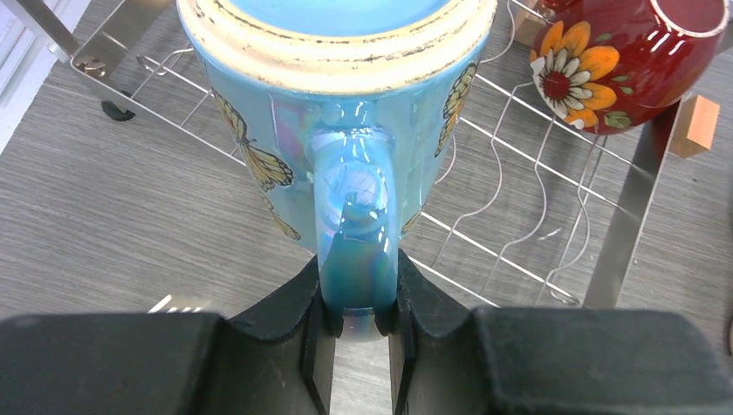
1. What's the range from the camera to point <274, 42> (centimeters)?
8.6 cm
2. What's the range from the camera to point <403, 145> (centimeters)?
10.8 cm
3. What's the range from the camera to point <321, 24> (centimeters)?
8.8 cm
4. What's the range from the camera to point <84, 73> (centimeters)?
21.9 cm
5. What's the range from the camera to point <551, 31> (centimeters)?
27.6 cm
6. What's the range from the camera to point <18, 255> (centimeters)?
26.2 cm
